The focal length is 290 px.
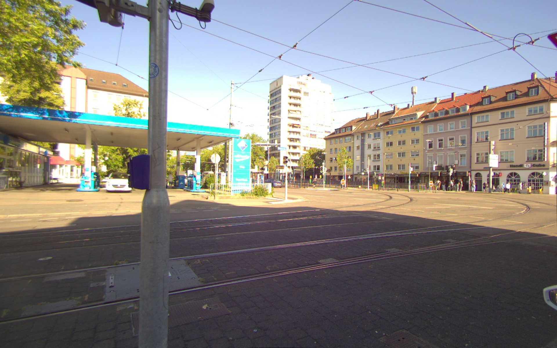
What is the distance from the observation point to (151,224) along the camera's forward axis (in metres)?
7.77

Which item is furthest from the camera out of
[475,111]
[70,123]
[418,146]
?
[418,146]

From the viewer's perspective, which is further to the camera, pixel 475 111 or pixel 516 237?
pixel 475 111

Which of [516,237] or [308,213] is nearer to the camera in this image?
[516,237]

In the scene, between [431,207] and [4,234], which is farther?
[431,207]

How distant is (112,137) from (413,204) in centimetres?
2664

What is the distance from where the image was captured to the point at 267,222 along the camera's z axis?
8.29m

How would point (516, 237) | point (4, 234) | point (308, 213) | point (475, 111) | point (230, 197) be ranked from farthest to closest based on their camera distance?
point (475, 111) → point (230, 197) → point (308, 213) → point (516, 237) → point (4, 234)

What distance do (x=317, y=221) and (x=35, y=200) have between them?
14.5 m

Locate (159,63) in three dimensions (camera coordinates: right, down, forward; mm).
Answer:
(-692, -615, 1631)

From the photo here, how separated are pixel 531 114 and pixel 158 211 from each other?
59052 millimetres

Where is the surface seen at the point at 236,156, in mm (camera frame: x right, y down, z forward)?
(-3027, -1317, 19737)

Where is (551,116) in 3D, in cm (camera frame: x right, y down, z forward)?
(4244, -895, 4470)

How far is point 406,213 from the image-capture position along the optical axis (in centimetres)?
1119

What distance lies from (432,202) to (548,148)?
146 ft

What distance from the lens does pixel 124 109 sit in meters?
51.2

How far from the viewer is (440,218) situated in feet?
32.3

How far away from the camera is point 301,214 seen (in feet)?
34.5

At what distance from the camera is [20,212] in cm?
1121

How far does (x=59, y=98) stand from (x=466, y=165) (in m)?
71.8

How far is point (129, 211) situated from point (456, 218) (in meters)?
12.4

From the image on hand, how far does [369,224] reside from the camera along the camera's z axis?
8.18 m

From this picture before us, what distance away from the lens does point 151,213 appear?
10.9m
